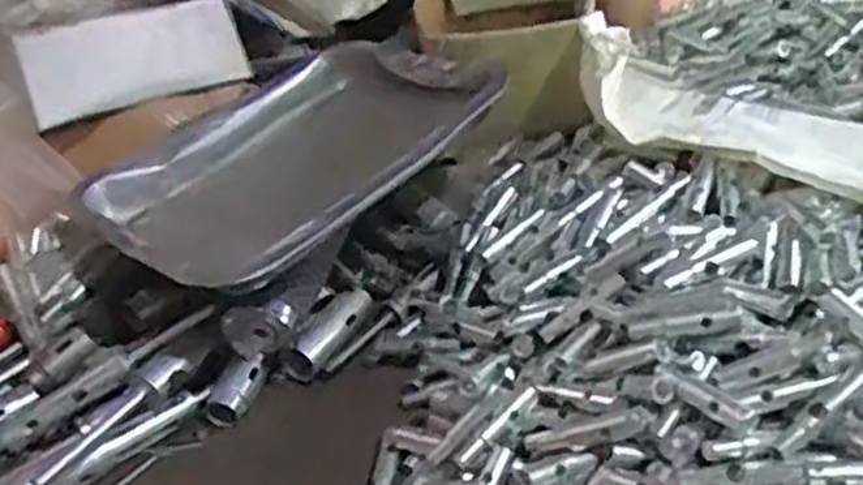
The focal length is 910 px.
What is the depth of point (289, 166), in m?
0.551
